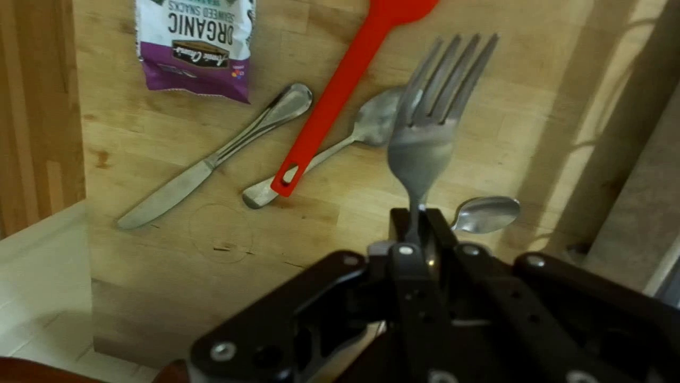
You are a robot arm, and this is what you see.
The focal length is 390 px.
| longest side of the spoon @ <487, 213> | 0.05 metres |
| object width the spoon @ <487, 213> | 0.03 metres |
| the butter knife @ <291, 102> depth value | 0.33 metres |
